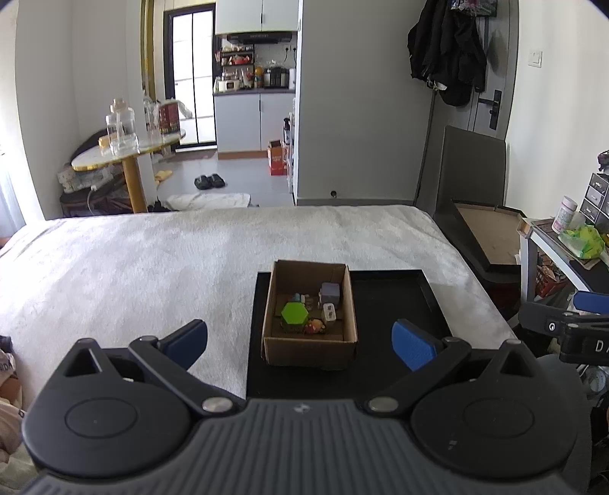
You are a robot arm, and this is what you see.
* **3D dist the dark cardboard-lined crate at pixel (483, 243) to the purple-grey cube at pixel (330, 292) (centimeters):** 62.9
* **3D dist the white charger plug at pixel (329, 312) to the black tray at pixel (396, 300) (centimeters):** 19.3
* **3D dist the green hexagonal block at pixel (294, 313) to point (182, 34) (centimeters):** 355.0
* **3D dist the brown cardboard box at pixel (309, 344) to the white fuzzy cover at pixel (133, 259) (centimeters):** 61.4
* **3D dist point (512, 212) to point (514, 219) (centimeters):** 3.3
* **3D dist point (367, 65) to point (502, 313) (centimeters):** 156.5
